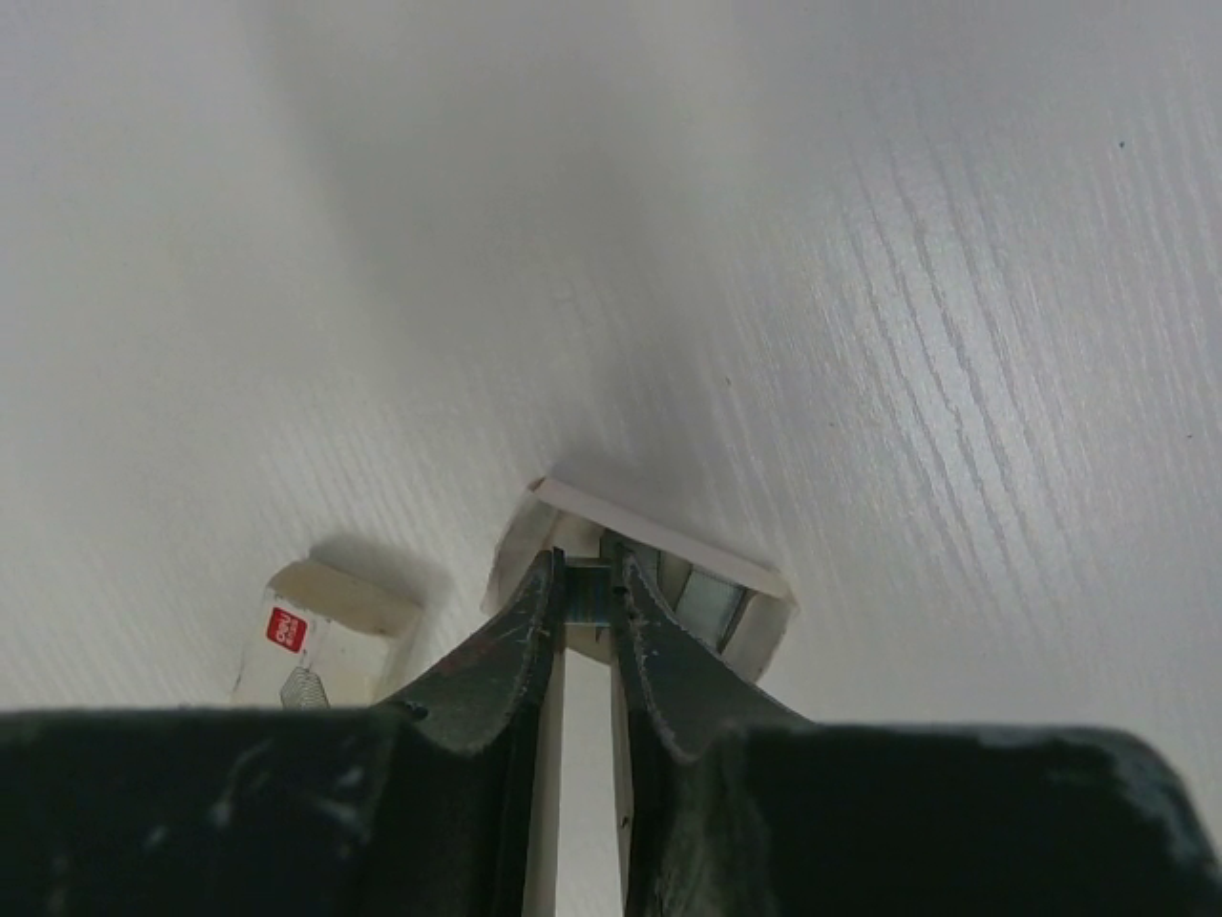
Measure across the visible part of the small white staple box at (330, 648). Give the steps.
Physical size ≈ 3.2 cm
Endpoints: (258, 628), (405, 670)
Size in pixels = √((405 − 258)² + (670 − 628)²) = 153 px
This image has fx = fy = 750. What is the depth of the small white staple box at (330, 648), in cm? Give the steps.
Depth = focal length × physical size / size in pixels = 750 × 3.2 / 153 = 15.7 cm
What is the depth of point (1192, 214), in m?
0.127
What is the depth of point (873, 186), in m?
0.133
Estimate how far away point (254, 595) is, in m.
0.176
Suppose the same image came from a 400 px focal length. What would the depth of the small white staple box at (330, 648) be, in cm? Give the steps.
Depth = focal length × physical size / size in pixels = 400 × 3.2 / 153 = 8.4 cm
